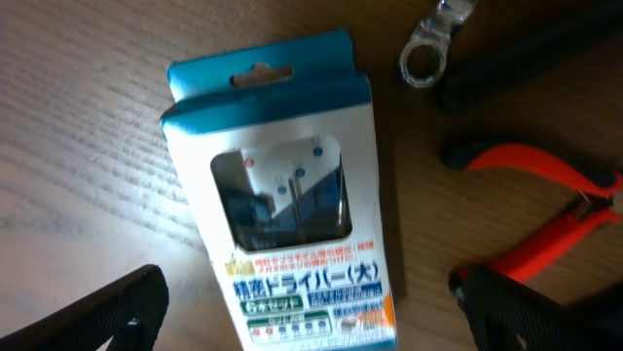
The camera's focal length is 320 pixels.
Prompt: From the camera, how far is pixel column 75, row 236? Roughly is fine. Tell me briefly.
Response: Close to 6 in.

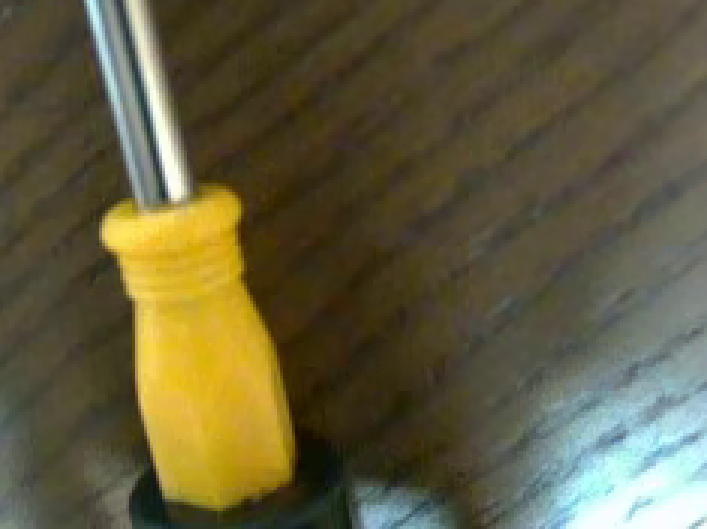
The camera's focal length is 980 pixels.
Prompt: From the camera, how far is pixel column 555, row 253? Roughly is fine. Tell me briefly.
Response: Close to 3 in.

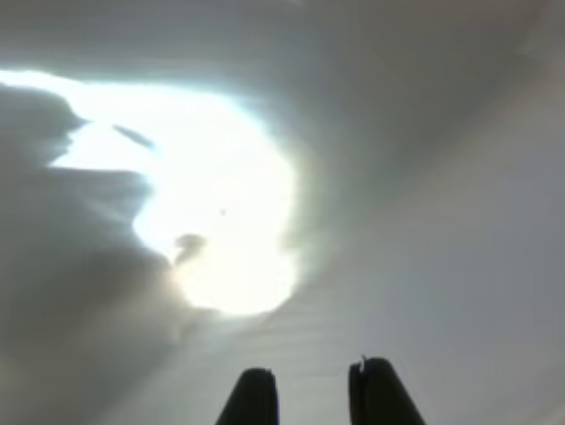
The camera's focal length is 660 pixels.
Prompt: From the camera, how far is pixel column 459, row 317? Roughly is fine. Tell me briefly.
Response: Close to 10 in.

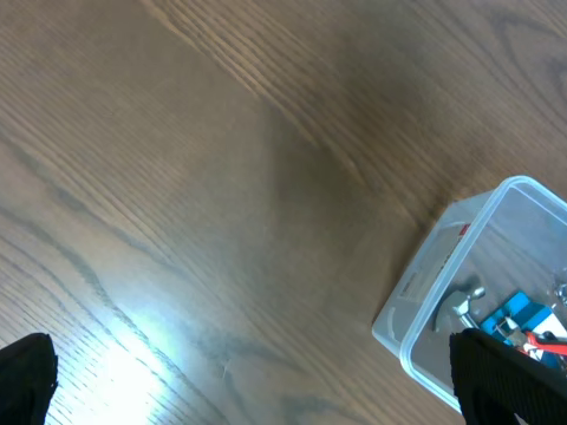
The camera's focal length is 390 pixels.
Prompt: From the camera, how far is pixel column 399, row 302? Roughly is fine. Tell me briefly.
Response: Close to 14 in.

